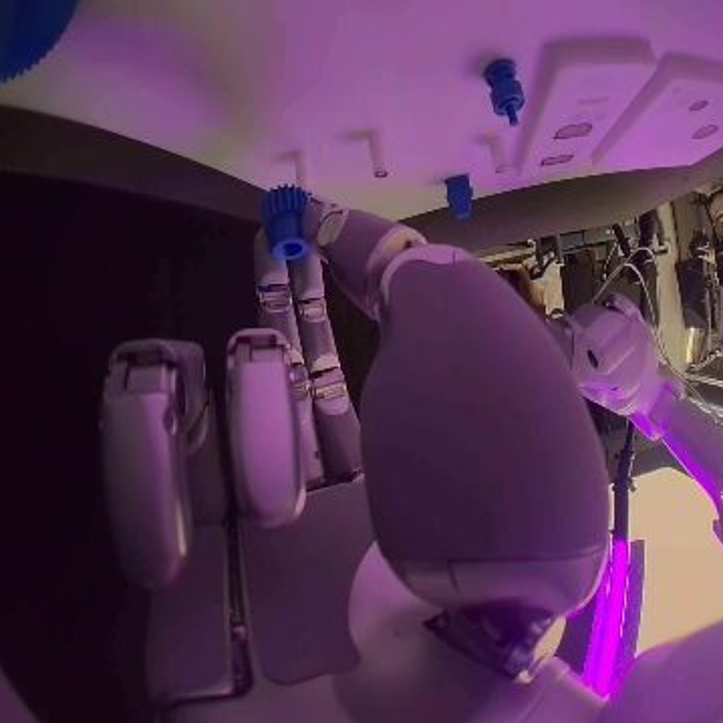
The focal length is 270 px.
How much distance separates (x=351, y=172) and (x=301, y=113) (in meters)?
0.064

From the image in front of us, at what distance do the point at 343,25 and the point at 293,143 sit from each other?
6.6 cm

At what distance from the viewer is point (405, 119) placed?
0.111 meters

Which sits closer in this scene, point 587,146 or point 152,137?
point 152,137

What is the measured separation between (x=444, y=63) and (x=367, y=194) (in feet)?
0.390

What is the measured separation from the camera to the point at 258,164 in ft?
0.417

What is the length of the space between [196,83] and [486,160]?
0.176 meters

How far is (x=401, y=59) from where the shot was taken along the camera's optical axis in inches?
2.90

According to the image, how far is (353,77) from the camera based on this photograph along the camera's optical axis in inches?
3.19

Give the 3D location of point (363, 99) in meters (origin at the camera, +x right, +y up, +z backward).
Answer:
(0.000, 0.089, -0.094)

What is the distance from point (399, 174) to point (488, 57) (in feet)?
0.327

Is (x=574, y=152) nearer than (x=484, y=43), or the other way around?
(x=484, y=43)

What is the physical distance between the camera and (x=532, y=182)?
7.64 inches

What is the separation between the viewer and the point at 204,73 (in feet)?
0.205

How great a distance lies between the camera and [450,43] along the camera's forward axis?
0.066 metres

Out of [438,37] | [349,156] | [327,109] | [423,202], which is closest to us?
[438,37]

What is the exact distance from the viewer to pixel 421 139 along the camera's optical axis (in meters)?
0.129

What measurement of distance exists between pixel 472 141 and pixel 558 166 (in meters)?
0.082

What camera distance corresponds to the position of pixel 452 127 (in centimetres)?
11.9

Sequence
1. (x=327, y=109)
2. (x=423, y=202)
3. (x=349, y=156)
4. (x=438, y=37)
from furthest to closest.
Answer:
(x=423, y=202)
(x=349, y=156)
(x=327, y=109)
(x=438, y=37)

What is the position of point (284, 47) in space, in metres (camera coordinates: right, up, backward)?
(-0.026, 0.080, -0.062)

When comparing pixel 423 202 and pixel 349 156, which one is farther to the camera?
pixel 423 202

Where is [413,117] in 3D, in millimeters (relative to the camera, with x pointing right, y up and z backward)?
(25, 95, -110)
